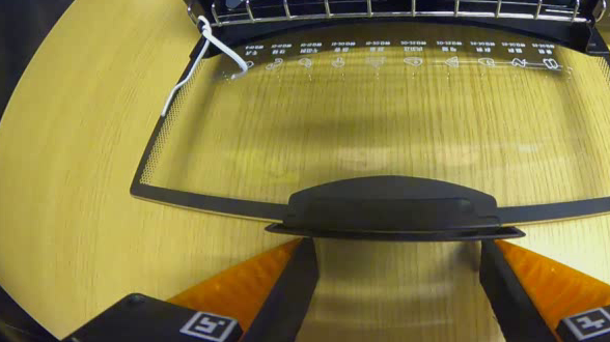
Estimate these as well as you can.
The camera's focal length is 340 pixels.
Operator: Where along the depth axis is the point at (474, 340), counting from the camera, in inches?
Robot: 5.3 inches
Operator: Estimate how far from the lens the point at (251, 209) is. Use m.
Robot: 0.189 metres
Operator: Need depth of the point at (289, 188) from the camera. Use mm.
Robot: 188 millimetres
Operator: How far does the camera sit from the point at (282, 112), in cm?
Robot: 20.9 centimetres
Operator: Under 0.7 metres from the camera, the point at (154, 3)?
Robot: Yes
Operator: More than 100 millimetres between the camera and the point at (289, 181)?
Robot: Yes
